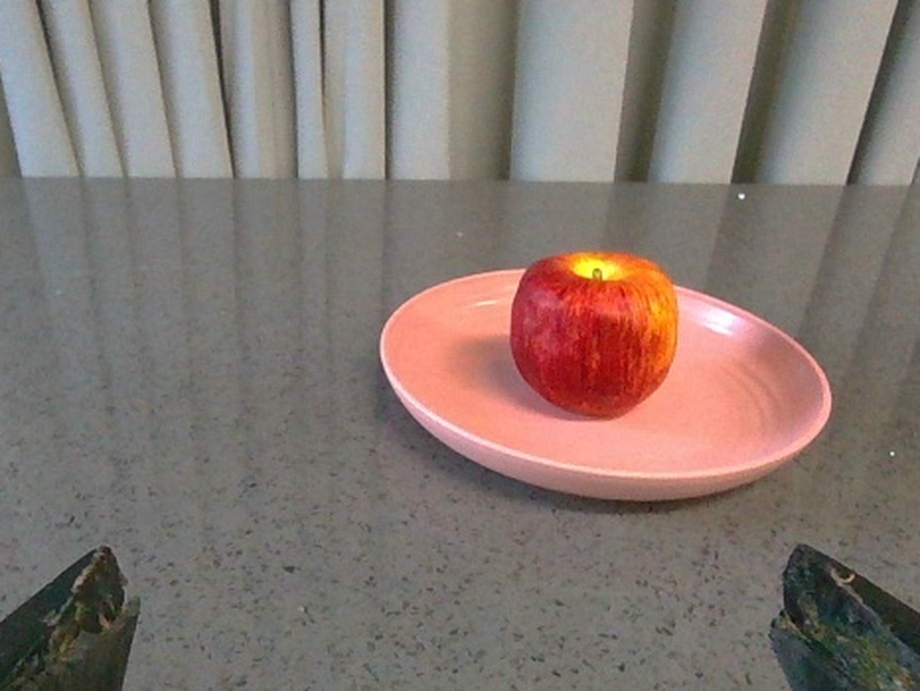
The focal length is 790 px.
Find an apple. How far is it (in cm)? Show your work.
Pixel: (595, 316)
Endpoints: (510, 327), (675, 339)
Size in the image = √((675 − 510)² + (339 − 327)²) = 165 px
Physical size ≈ 6.8 cm
Distance = focal length × physical size ÷ size in the image = 790 × 6.8 ÷ 165 = 32.6 cm
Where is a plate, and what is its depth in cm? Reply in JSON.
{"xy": [739, 405], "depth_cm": 35.5}
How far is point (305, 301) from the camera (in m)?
0.47
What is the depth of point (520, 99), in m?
0.70
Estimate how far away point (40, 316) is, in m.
0.45
